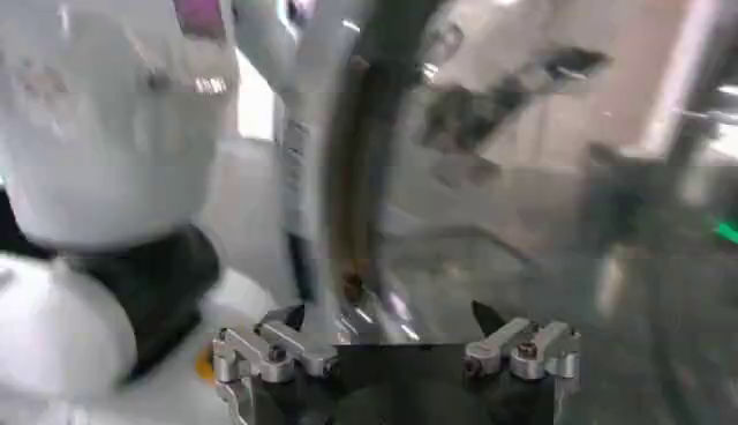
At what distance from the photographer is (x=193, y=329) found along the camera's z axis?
0.555 meters

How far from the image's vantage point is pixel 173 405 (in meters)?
0.448

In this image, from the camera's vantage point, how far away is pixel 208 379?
0.487m

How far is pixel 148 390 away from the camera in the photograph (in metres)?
0.460
